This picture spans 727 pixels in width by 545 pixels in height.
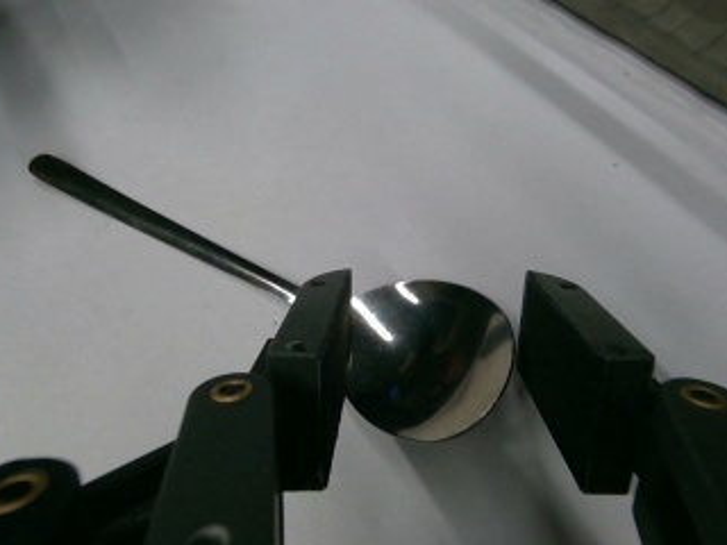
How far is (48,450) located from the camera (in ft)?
0.432

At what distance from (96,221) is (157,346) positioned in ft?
0.187

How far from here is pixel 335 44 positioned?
7.12 inches

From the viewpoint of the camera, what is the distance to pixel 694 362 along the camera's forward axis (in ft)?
0.338

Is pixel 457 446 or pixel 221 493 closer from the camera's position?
pixel 221 493

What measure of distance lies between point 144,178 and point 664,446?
0.552ft

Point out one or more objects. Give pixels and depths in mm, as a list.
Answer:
- spoon (430, 355): 87 mm

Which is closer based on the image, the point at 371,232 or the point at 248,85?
the point at 371,232

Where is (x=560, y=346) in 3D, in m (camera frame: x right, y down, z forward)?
(0.031, 0.012, 0.076)

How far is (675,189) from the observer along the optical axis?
0.122 m

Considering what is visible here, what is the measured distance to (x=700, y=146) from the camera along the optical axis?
125 mm

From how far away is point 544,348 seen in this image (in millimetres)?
81

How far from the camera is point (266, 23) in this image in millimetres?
197

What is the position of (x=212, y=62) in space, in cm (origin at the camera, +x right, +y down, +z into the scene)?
(-5.8, -8.2, 19.4)

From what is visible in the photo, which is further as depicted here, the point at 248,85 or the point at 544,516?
the point at 248,85

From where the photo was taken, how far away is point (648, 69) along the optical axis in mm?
141

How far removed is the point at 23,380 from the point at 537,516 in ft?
0.463

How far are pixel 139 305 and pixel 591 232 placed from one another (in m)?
0.127
